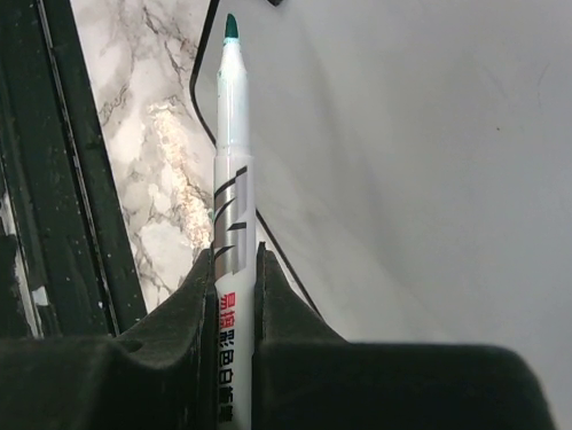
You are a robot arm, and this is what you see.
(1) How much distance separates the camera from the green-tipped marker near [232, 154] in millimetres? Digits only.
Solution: 106
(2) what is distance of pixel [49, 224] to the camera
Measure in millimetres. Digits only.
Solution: 379
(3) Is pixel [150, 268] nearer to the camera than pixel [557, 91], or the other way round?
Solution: pixel [557, 91]
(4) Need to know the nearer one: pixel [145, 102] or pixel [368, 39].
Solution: pixel [368, 39]
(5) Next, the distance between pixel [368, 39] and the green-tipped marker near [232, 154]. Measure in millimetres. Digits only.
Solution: 90
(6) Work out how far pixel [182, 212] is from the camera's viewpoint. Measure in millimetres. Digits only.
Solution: 368
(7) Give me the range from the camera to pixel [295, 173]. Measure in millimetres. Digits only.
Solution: 265
